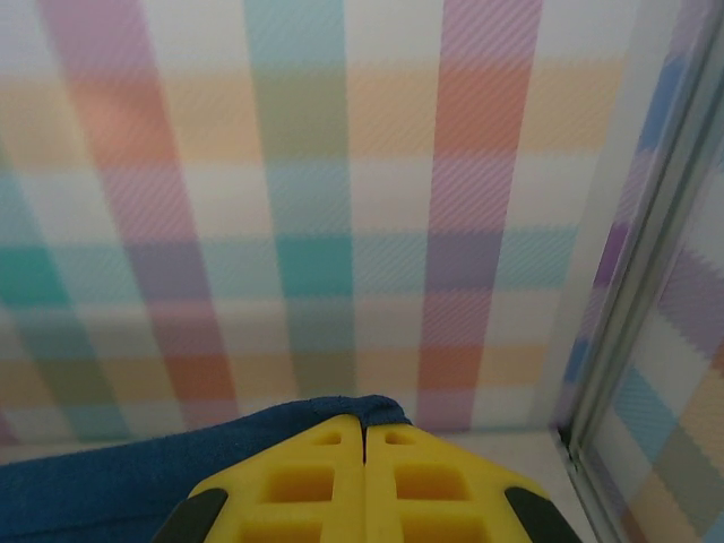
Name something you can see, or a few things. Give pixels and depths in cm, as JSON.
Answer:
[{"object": "metal post", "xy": [634, 284], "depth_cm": 52.3}]

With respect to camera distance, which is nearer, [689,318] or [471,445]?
[689,318]

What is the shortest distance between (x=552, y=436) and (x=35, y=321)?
0.739 metres

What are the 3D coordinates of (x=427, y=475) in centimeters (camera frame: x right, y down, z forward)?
(1.1, 3.2, 7.1)

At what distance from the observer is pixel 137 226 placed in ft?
1.620

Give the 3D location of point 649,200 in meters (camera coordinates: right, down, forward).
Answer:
(0.321, -0.079, 0.483)

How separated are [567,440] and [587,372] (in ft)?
0.430

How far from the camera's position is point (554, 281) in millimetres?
554

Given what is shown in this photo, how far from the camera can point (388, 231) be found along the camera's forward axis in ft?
1.666

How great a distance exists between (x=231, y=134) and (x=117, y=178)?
0.439 ft

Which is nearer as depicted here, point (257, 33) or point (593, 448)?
point (257, 33)

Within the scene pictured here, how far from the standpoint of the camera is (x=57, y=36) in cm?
39.2

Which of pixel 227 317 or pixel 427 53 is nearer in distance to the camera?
pixel 427 53

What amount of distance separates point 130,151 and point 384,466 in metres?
0.472

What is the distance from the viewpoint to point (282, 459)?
0.236ft

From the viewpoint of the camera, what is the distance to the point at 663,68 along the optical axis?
42.5cm

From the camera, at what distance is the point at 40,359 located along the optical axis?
594mm

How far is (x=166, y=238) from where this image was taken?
1.650 ft
